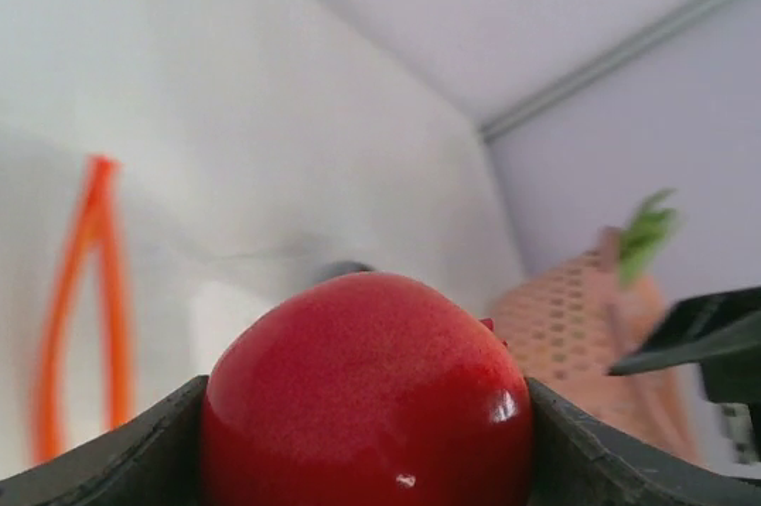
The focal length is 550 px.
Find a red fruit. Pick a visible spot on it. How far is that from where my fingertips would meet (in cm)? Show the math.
Where the fingertips would meet: at (366, 390), depth ≈ 14.9 cm
Red fruit: at (365, 426), depth ≈ 9.7 cm
Forward = object depth - fingertip depth = 9.7 - 14.9 = -5.2 cm
Right of the fingertips ≈ 0.1 cm
Down from the fingertips ≈ 0.0 cm
Straight-line distance = √(forward² + right² + down²) = √((-5.2)² + 0.1² + 0.0²) = 5.2 cm
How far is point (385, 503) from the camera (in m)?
0.095
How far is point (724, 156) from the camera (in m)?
0.777
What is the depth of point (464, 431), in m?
0.101
